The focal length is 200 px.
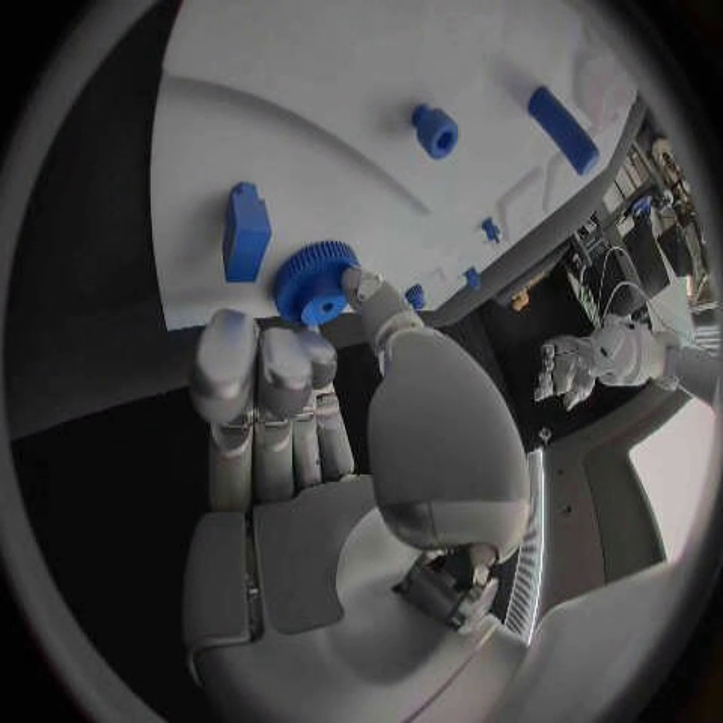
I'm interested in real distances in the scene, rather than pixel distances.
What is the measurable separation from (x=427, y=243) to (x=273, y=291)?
127 millimetres

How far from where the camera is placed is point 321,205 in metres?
0.087

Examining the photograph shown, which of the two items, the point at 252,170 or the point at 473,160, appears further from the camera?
the point at 473,160

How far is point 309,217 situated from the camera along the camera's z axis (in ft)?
0.294

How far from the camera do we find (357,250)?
12.9 cm

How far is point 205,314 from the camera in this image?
10.4cm

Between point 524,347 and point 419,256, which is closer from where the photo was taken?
point 419,256

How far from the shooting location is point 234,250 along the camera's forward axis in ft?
0.176

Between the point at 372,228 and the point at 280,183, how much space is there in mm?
64

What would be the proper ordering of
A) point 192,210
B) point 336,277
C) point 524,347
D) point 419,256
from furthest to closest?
point 524,347 > point 419,256 > point 336,277 > point 192,210

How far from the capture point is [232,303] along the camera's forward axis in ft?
0.366

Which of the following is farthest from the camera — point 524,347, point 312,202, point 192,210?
point 524,347

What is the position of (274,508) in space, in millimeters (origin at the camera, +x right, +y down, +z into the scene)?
(-36, 52, 76)

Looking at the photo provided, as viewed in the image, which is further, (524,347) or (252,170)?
(524,347)

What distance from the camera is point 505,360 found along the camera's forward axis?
2.479m

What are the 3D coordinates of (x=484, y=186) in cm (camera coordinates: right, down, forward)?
(9.5, -10.3, 11.0)

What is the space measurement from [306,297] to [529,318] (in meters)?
3.181

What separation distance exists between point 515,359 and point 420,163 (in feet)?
10.636

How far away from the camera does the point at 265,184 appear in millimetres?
64

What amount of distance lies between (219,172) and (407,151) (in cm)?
7.3

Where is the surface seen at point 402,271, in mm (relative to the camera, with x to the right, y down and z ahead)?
(44, -67, 181)

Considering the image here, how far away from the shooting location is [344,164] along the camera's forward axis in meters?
0.072

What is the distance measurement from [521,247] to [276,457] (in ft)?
1.527
